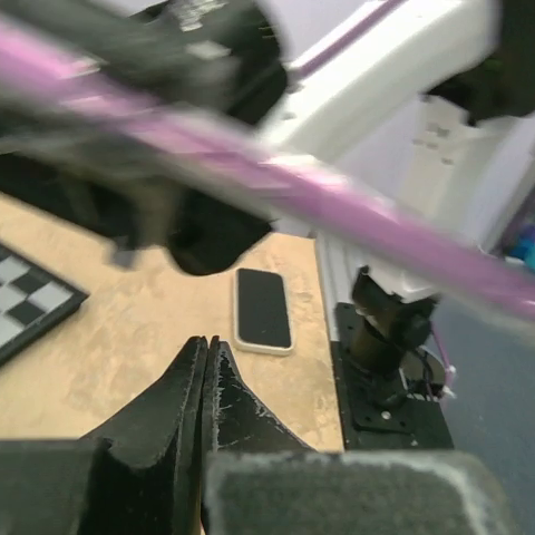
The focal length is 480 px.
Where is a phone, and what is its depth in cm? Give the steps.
Pixel: (260, 303)
Opposite edges: (234, 311), (287, 312)
Size in pixels = sqrt((287 - 234)^2 + (312 - 311)^2) = 53 px
True size ≈ 7.3 cm
Depth = focal length * true size / size in pixels = 480 * 7.3 / 53 = 66.1 cm
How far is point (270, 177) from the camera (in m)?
0.07
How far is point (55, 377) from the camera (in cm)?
50.7
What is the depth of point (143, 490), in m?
0.04
